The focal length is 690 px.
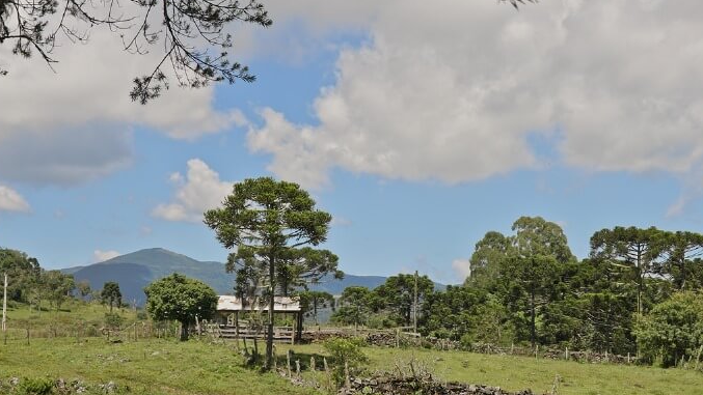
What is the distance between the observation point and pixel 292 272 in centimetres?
5492

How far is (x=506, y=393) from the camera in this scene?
112 ft

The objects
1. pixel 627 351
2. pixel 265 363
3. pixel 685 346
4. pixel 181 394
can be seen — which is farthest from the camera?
pixel 627 351

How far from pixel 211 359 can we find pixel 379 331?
1013 inches

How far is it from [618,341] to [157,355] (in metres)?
44.8

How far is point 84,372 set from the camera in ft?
126

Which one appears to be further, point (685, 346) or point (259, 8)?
point (685, 346)

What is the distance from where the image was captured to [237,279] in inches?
2681

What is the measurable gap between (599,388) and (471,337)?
1101 inches

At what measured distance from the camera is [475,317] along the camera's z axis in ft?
233

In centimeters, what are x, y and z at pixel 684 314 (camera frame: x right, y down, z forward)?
(2708, 955, 5342)

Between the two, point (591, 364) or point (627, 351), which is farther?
point (627, 351)

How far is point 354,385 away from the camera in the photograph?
3670 cm

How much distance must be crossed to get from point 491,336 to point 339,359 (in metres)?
30.6

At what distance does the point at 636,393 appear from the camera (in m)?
38.0

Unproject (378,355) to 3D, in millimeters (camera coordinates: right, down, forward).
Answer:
(2096, 11951, 51009)

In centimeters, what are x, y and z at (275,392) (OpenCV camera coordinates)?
(-388, 1019, 3544)

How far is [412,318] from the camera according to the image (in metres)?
76.1

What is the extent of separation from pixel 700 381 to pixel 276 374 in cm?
2794

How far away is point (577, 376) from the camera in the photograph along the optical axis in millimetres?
44419

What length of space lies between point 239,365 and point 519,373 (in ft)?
60.3

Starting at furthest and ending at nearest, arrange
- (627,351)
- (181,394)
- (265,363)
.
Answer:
(627,351) → (265,363) → (181,394)
